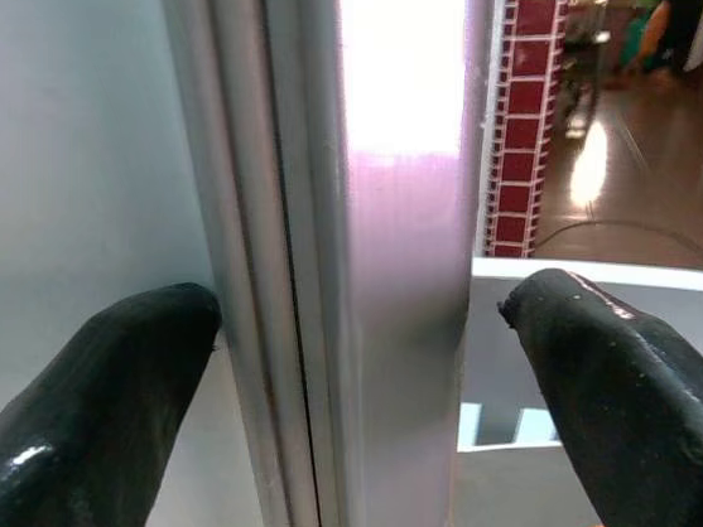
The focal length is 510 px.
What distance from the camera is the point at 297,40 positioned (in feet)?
0.220

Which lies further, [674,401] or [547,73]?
[547,73]

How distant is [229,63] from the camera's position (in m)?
0.069

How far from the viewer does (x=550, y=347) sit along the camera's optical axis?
8.6 cm

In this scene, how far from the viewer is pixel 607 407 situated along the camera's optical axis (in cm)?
7.2

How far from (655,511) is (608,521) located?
0.011 metres

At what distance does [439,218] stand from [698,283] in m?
0.441

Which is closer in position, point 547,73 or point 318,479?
point 318,479

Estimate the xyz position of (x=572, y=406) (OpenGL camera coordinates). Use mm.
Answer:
(34, -22, -81)

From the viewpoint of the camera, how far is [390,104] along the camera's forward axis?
0.073 meters

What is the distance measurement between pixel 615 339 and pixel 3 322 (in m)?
0.104

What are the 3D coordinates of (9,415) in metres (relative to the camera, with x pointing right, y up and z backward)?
(-0.041, -0.018, -0.060)

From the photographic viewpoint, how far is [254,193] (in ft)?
0.256

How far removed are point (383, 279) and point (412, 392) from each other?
1.08 inches

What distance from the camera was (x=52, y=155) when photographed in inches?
3.18

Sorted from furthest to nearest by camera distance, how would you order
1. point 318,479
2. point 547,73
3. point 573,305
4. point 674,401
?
point 547,73, point 318,479, point 573,305, point 674,401

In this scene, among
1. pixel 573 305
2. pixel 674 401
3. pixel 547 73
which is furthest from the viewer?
pixel 547 73

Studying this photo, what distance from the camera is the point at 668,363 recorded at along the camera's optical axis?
6.4 centimetres

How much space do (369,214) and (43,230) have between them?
0.187 ft

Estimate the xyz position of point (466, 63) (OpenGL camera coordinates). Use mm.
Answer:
(17, 30, -77)

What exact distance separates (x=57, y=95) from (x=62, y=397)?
47 millimetres

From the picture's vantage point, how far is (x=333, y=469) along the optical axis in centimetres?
10.4

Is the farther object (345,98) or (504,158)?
(504,158)
